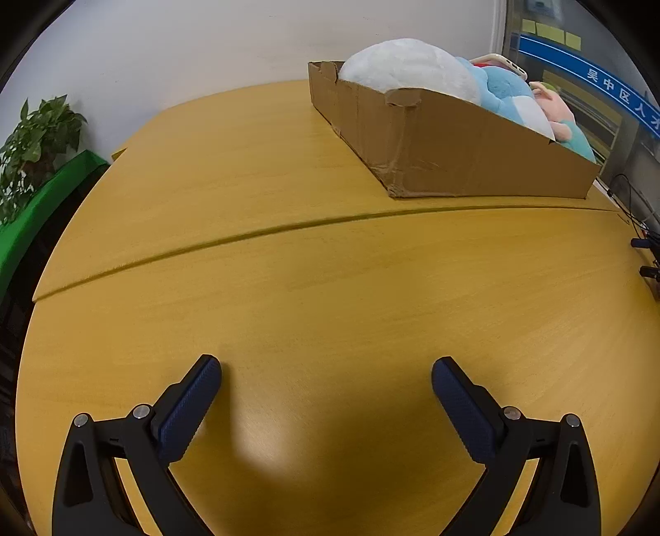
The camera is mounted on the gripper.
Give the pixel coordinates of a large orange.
large orange not visible
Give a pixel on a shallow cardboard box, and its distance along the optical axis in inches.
(446, 149), 6 inches
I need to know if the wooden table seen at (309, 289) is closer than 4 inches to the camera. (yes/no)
no
